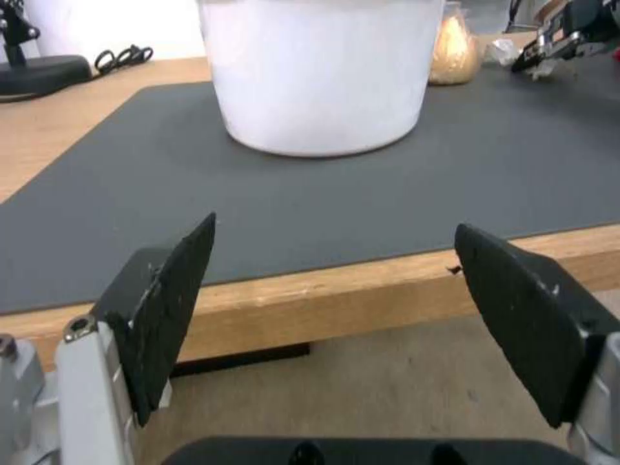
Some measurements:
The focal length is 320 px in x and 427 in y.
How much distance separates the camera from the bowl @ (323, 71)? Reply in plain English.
The bowl @ (323, 71) appears at a camera distance of 0.211 metres.

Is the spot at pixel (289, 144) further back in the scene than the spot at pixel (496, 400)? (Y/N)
N

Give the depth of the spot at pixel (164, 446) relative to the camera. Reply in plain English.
From where the picture was taken, the spot at pixel (164, 446) is about 0.908 metres away.

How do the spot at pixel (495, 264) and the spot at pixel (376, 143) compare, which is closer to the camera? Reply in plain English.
Of the spot at pixel (495, 264) and the spot at pixel (376, 143), the shallower in depth is the spot at pixel (495, 264).

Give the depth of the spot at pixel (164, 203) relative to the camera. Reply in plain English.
The spot at pixel (164, 203) lies at roughly 0.209 metres from the camera.

